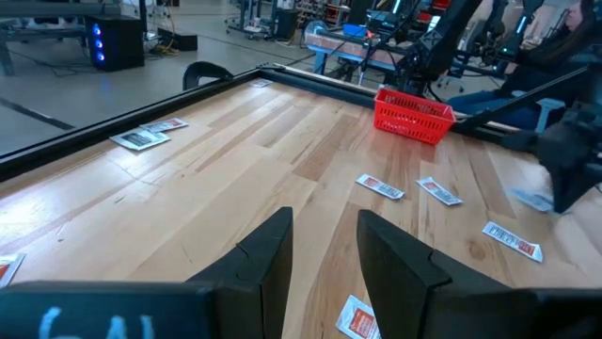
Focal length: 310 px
How far must the end effector travel sideways and vertically to aim directly at the red-printed packet near (357, 319)? Shift it 3.3 centimetres right and 13.8 centimetres down.
What is the depth gap between the gripper fingertips and the red-printed packet near (357, 319), along the approach direction only? I'd say 9.2 centimetres.
